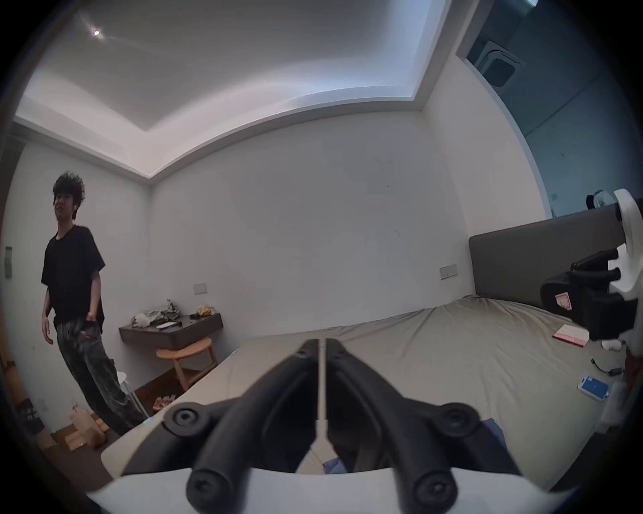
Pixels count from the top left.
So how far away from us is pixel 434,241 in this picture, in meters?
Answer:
1.372
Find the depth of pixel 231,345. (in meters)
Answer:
1.505
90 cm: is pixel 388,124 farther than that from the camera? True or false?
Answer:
true
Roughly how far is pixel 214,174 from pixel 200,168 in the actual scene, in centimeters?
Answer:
24.5
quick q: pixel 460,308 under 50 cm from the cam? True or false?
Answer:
false
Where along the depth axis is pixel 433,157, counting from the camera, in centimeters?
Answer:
138.8
